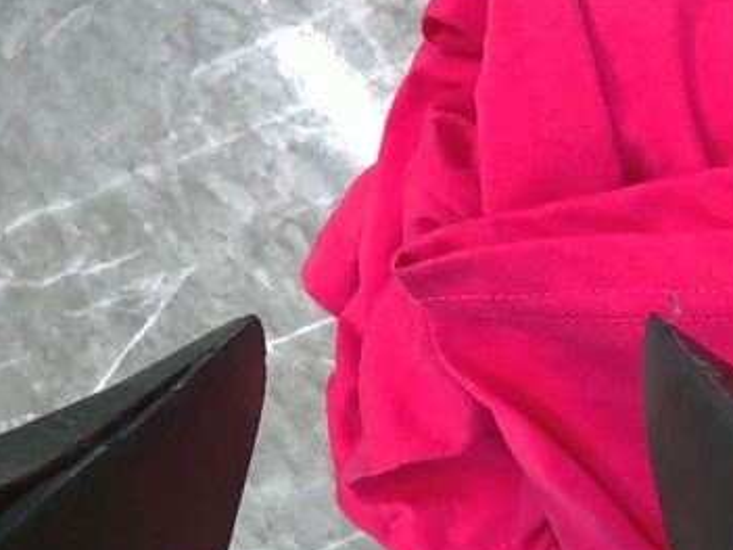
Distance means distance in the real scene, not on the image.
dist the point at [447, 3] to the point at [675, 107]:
84 millimetres
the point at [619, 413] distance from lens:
199 millimetres
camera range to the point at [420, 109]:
255 millimetres
